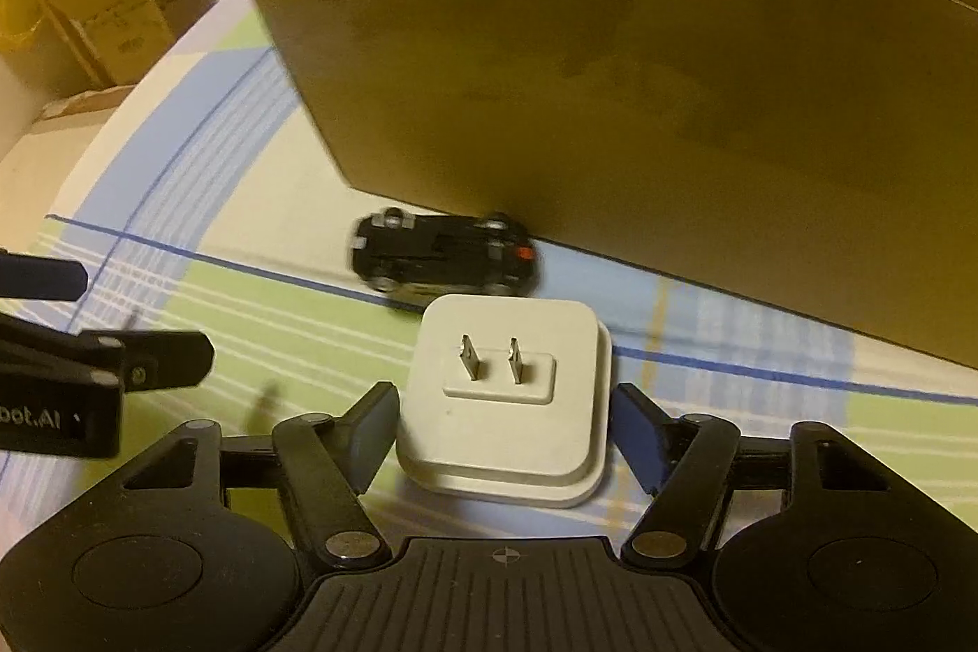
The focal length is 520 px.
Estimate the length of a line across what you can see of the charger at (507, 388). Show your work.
Physical size ≈ 5.5 cm
Edges: (498, 500), (516, 298)
Size in pixels = sqrt((516 - 498)^2 + (500 - 298)^2) = 203 px
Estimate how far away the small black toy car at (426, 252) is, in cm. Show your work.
Physical size ≈ 6.5 cm
Edges: (351, 248), (536, 259)
Size in pixels = sqrt((536 - 351)^2 + (259 - 248)^2) = 185 px
Depth = focal length * physical size / size in pixels = 520 * 6.5 / 185 = 18.3 cm
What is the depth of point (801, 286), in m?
0.152
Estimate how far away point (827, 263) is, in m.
0.138
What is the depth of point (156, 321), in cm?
20.4
